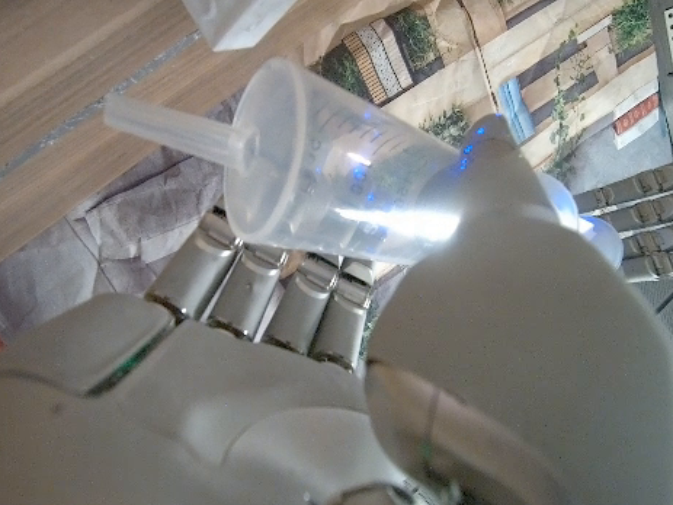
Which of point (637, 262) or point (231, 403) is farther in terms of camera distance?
point (637, 262)

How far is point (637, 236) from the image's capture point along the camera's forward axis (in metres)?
0.28

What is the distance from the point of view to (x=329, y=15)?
0.53 m

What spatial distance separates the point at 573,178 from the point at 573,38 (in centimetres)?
26.6

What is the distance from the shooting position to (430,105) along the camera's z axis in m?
0.65

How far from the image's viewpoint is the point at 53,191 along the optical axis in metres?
0.35

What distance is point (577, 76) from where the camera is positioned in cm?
76.9

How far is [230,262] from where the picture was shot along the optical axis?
4.07 inches

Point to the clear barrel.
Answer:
(340, 175)

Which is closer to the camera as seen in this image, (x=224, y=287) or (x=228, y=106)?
(x=224, y=287)

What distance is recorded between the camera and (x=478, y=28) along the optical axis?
66.4 cm

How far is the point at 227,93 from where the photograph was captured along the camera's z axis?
19.83 inches

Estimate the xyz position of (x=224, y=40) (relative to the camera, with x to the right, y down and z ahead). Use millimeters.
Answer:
(-66, -113, 186)

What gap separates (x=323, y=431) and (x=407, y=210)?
0.07m

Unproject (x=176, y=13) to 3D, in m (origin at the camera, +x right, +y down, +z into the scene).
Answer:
(-0.119, -0.162, 0.235)

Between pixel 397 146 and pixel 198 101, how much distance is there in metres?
0.43

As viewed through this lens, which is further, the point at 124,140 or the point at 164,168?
the point at 164,168

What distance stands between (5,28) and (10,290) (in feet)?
1.59
